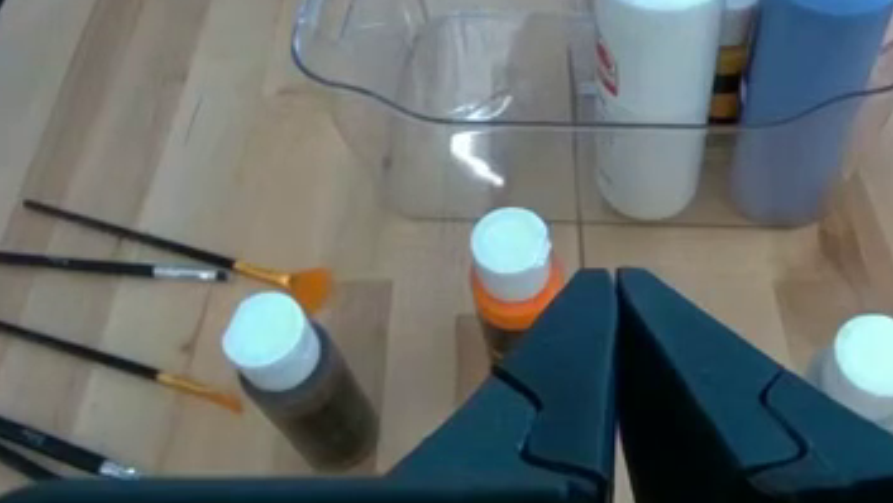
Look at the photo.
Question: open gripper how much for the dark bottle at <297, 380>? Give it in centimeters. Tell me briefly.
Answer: From the image, the width of the dark bottle at <297, 380> is estimated at 3.0cm.

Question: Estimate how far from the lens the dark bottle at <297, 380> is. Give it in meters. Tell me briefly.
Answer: The dark bottle at <297, 380> appears at a camera distance of 0.267m.

